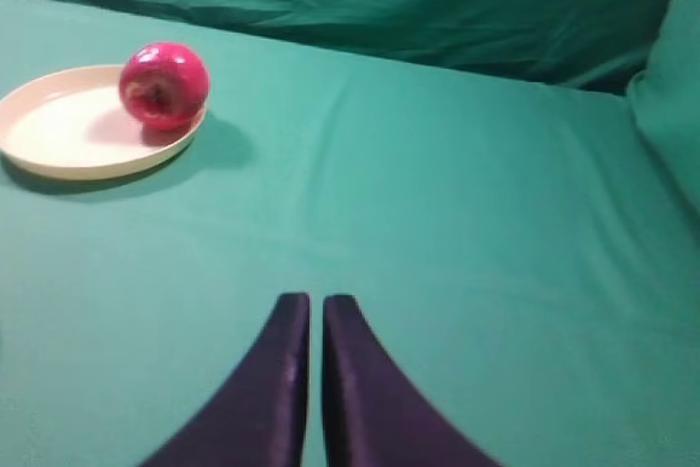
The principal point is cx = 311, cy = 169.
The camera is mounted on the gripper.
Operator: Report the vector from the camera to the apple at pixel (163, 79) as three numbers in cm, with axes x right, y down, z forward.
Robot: (-12.6, -7.7, 50.9)
